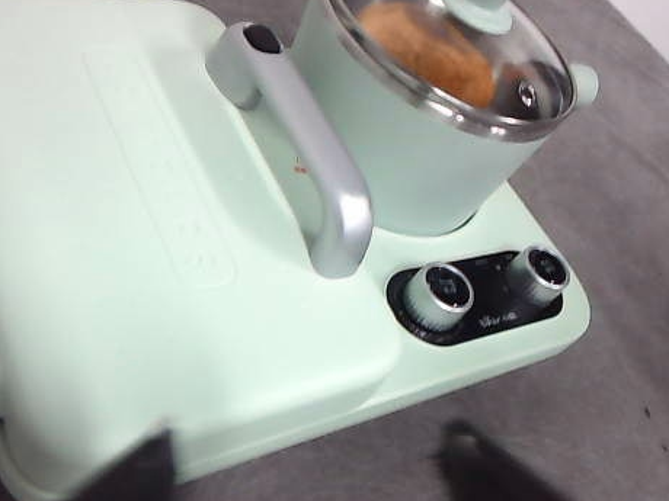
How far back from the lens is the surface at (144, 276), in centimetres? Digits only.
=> 25.9
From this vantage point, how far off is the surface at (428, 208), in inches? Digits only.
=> 14.8
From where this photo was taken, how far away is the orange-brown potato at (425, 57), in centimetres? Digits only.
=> 38.0
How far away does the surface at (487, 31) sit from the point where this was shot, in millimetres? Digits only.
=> 358
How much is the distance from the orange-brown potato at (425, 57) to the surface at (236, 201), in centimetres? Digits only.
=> 14.8
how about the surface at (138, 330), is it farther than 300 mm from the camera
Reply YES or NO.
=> NO.
